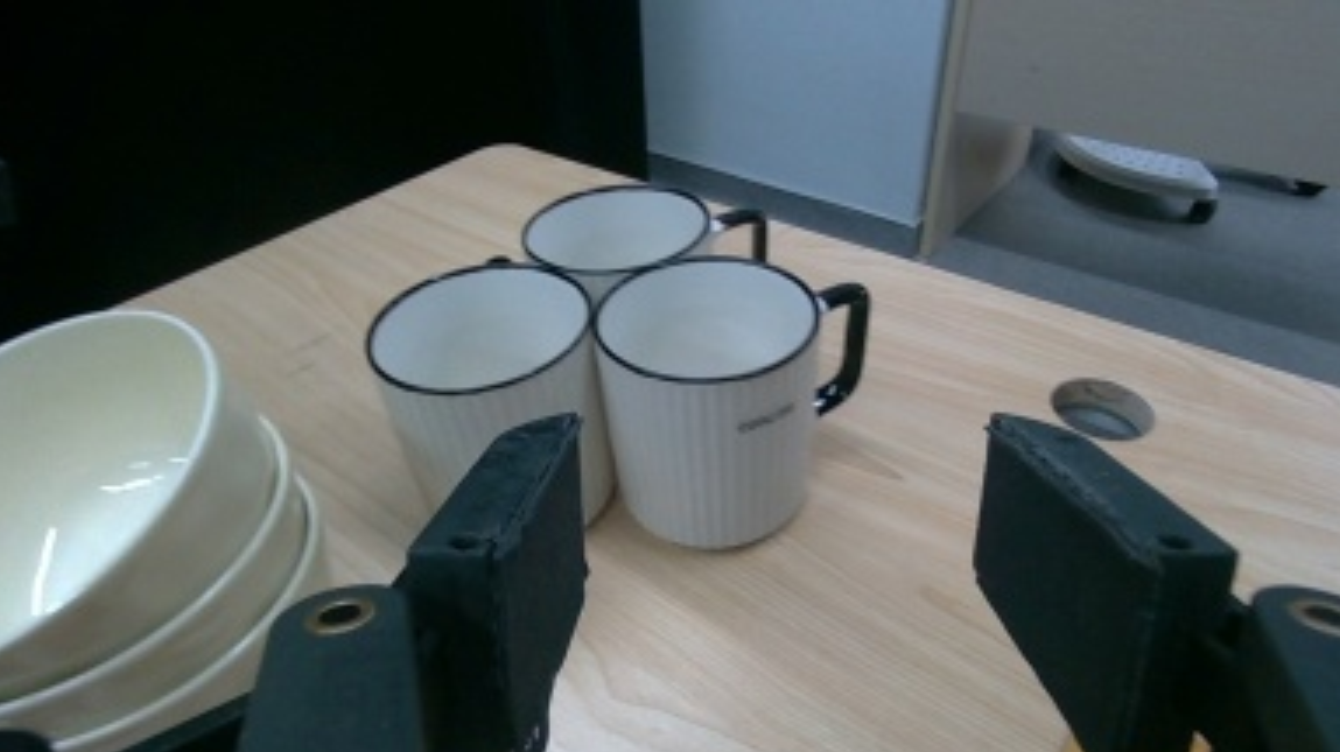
Next: overall length of the mug at (718, 400).
Answer: 121 millimetres
How wide does the hand have to open to take the mug at (718, 400)?
Answer: 83 millimetres
